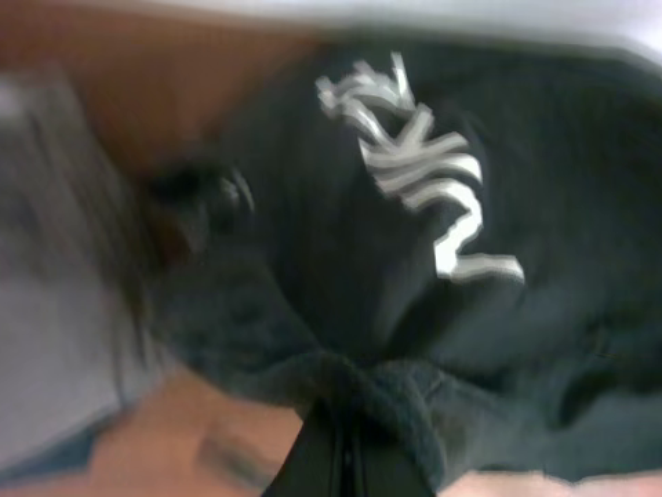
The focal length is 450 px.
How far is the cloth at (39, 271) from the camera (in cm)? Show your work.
Real size ≈ 26.4 cm
Edge pixels: (39, 76), (39, 453)
Size in the image = 453 - 76 = 377 px
Depth = focal length × real size / size in the image = 450 × 26.4 / 377 = 31.5 cm
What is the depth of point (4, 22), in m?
0.399
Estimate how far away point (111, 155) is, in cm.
40.8
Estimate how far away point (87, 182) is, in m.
0.321
